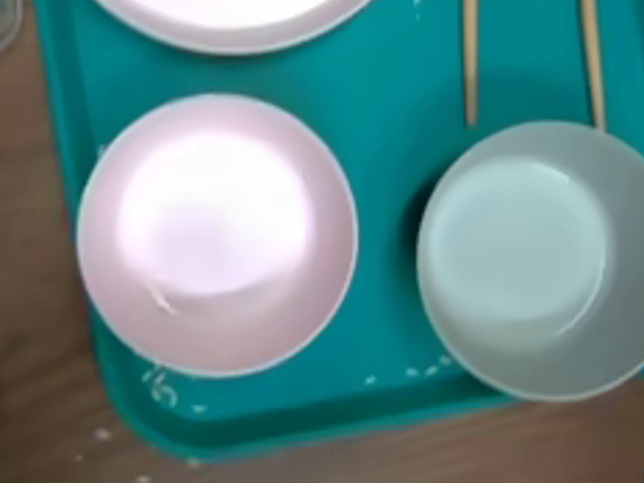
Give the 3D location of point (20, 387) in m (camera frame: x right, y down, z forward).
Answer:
(-0.144, 0.069, 0.423)

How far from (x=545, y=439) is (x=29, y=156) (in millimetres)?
284

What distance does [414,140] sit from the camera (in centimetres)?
44.3

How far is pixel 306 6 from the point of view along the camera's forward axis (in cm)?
42.7

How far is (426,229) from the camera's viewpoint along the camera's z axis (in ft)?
1.319

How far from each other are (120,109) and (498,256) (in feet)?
0.637

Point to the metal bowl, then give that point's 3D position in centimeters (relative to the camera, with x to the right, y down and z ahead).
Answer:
(551, 256), at (10.8, 0.6, 45.0)

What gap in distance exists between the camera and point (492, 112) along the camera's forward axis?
448mm

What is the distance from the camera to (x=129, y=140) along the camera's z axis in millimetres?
389

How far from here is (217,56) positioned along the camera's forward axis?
0.428 m

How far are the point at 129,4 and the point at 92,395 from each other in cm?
18.6

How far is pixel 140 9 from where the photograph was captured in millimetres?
410

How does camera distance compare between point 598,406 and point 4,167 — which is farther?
point 598,406

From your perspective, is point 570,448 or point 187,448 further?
point 570,448

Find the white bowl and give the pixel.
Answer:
(215, 231)

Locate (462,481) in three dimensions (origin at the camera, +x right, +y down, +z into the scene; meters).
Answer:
(0.065, 0.114, 0.455)

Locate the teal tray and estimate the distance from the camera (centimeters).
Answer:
(395, 140), 44.2 centimeters

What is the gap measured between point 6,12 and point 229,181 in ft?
0.412

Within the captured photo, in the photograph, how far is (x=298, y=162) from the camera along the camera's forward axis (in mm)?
418
